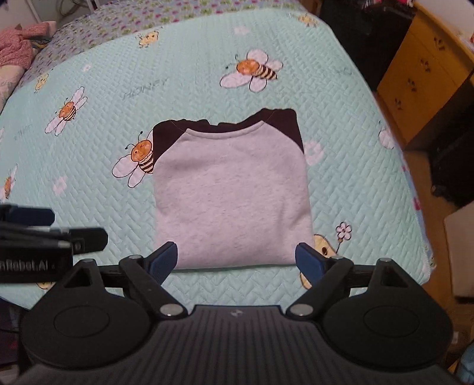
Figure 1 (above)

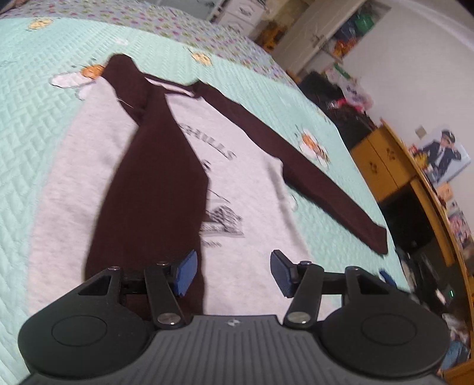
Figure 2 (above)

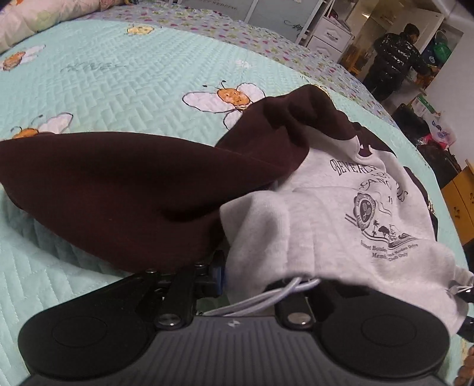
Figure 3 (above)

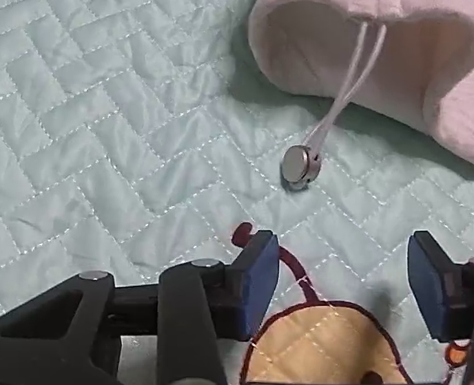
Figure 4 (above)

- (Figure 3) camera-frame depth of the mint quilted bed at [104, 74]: 275mm
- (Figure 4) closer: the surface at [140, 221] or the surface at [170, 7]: The surface at [140, 221]
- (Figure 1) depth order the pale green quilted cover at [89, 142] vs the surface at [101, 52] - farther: The surface at [101, 52]
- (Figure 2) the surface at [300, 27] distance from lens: 2139mm
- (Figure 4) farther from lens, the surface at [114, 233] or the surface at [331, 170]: The surface at [331, 170]
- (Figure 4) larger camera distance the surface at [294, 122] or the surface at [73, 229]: The surface at [294, 122]
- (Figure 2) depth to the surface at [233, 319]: 61mm
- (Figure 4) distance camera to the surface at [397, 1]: 171mm
